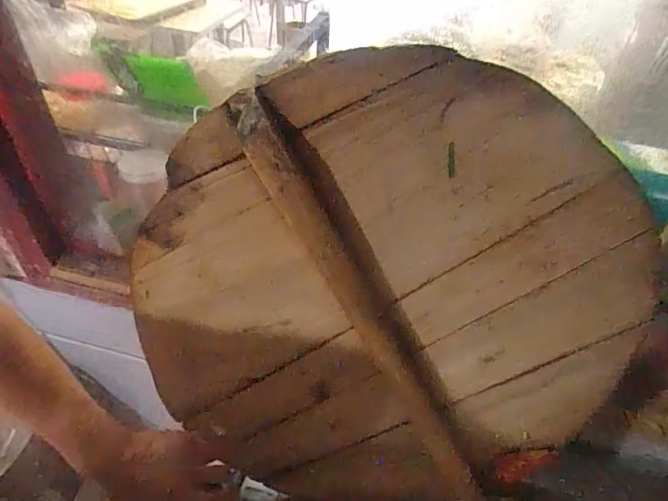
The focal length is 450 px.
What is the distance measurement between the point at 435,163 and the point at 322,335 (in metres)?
0.223

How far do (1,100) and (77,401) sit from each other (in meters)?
0.409

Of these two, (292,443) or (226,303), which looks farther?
(292,443)

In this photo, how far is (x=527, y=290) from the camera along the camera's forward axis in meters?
0.462

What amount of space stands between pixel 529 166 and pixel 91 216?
0.632 metres

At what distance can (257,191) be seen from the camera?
420 millimetres

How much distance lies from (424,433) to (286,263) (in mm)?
279

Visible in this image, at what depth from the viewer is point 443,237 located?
17.46 inches

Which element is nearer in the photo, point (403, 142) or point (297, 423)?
point (403, 142)

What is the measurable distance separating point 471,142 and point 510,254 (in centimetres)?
12.3

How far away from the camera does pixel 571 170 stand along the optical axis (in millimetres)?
410

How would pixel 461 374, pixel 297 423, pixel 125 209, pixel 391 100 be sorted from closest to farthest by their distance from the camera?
pixel 391 100 → pixel 461 374 → pixel 297 423 → pixel 125 209

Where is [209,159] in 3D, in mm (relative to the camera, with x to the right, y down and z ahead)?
(-113, -83, 411)

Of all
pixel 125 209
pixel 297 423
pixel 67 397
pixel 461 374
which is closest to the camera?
pixel 67 397

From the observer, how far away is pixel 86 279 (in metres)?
0.708

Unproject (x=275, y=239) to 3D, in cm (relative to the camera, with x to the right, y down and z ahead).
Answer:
(-5.8, -1.0, 44.5)

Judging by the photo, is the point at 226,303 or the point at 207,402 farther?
the point at 207,402

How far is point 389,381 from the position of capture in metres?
0.520

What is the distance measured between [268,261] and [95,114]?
448 millimetres

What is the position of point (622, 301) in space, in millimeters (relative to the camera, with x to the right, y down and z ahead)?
(303, 55, 463)

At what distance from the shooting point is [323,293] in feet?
1.547

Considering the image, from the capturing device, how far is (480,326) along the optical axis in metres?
0.483

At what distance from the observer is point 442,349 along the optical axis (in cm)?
49.5
